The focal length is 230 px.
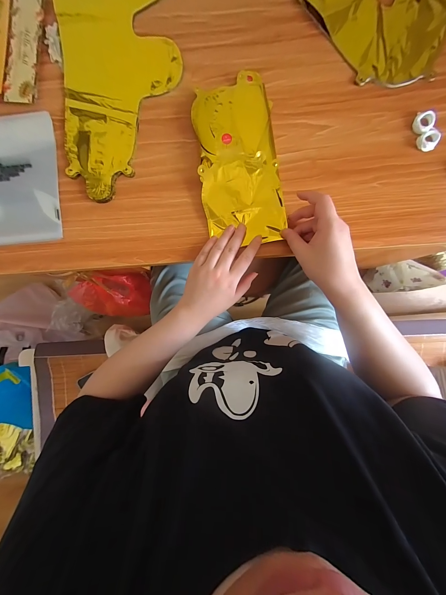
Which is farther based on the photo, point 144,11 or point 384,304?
point 384,304

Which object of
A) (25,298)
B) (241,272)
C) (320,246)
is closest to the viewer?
(320,246)

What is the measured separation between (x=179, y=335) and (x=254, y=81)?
422 mm

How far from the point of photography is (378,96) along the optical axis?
1.210 ft

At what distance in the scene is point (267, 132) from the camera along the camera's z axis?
36.7 cm

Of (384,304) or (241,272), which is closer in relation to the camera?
(241,272)

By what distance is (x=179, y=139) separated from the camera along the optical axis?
382 mm

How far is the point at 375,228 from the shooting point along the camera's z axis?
1.206 ft

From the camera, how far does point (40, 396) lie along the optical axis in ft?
2.339

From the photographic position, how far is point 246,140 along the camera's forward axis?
367mm

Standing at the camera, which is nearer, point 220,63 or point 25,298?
point 220,63

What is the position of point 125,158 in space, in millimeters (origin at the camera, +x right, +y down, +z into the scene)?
(-157, -224, 375)

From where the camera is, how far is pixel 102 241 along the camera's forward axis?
1.245 ft

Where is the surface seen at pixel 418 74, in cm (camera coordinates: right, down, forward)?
(30.5, -34.6, 36.2)

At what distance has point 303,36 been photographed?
1.217ft

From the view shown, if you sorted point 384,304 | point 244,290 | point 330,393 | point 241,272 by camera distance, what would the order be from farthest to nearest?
1. point 384,304
2. point 244,290
3. point 241,272
4. point 330,393

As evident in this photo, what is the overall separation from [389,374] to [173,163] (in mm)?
455

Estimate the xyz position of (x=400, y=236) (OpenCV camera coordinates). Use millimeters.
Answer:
(276, -95, 362)

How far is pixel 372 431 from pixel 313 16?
0.590 metres

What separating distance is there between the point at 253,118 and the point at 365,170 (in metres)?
0.195

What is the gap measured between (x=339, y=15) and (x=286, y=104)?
15.7 centimetres

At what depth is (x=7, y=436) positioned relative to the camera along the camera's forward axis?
3.710 ft

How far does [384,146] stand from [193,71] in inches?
12.94
